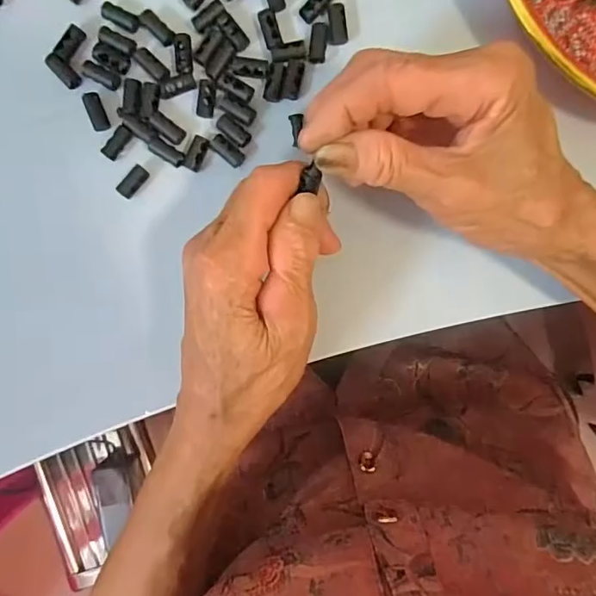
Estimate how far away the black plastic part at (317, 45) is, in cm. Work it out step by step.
Edge pixels: (320, 22), (315, 64)
Actual size ≈ 2.2 cm
Size in the image = √((320 − 315)² + (64 − 22)²) = 42 px
Focal length ≈ 510 px
Depth = focal length × actual size ÷ size in the image = 510 × 2.2 ÷ 42 = 26.7 cm
